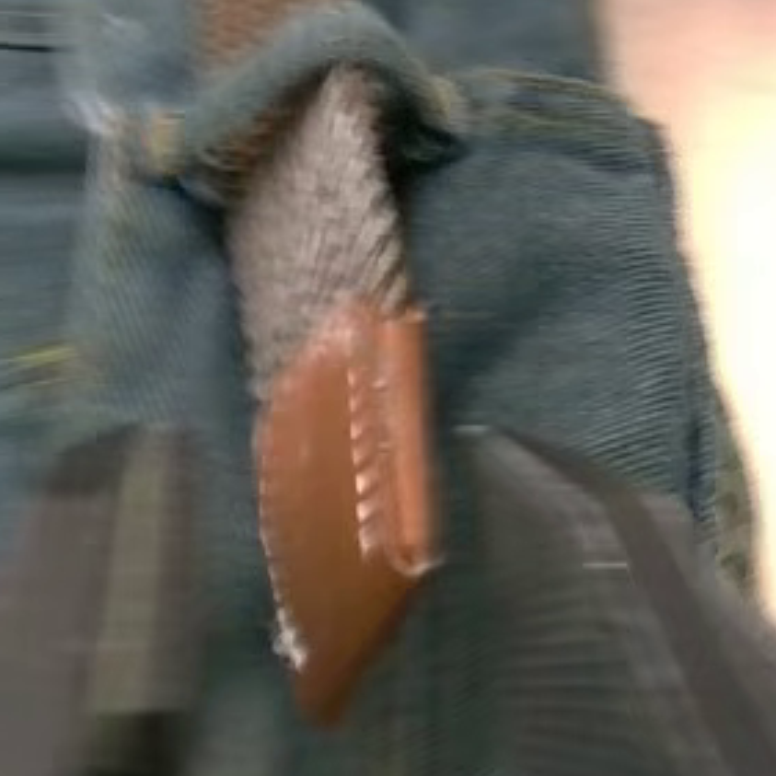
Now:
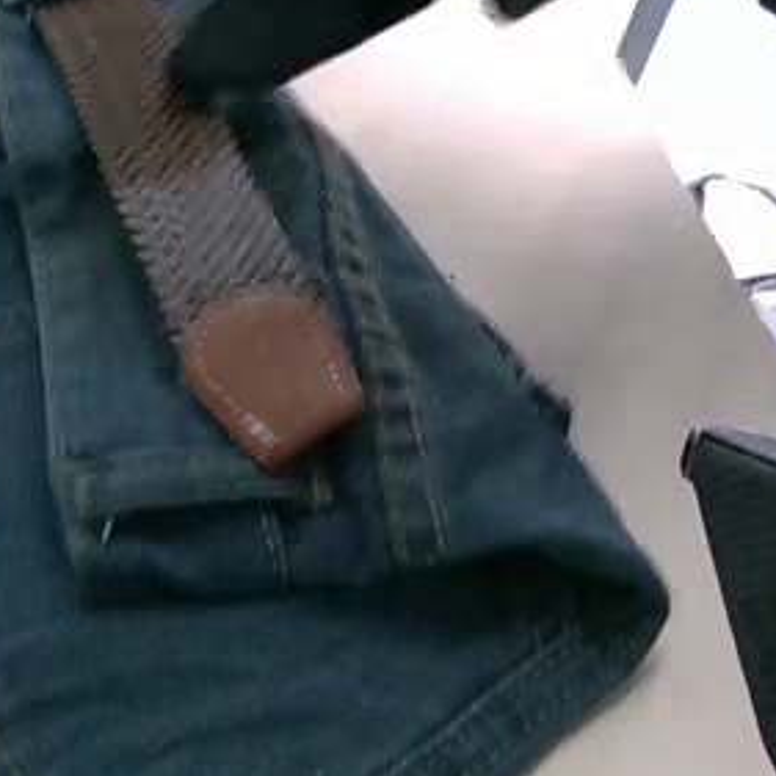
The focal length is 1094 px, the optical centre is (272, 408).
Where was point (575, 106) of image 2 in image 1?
out of view
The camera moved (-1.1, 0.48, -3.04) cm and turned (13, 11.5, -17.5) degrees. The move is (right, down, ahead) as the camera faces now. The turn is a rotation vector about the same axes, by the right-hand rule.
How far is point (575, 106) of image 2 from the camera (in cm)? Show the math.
In image 1: out of view, so can't triangulate
Depth ≈ 41.3 cm
